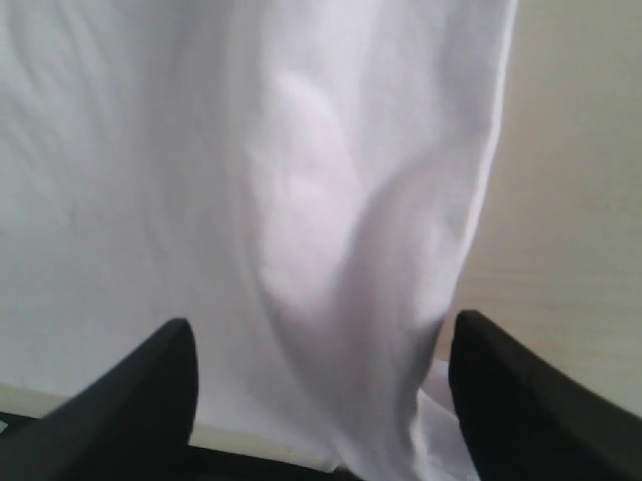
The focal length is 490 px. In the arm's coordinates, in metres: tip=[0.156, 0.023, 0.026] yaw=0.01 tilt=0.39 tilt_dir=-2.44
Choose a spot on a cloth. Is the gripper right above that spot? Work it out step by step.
Cloth: pixel (259, 170)
Going straight down, the gripper lands at: (329, 349)
Offset right in the picture ≈ -0.019 m
Offset up in the picture ≈ 0.043 m
Picture right, in the arm's axes = (cos(yaw), sin(yaw)) = (cos(0.01), sin(0.01)) = (1.000, 0.010)
Picture up, in the arm's axes = (-sin(yaw), cos(yaw)) = (-0.010, 1.000)
Move = offset right × picture right + offset up × picture up = -0.019 × (1.000, 0.010) + 0.043 × (-0.010, 1.000) = (-0.019, 0.043) m
Goal = tip + move = (0.156, 0.023) + (-0.019, 0.043) = (0.137, 0.066) m
Length of the move = √((-0.019)² + 0.043²) = 0.047 m
Lined up (within 0.02 m)? 0.047 ≥ 0.02, so no
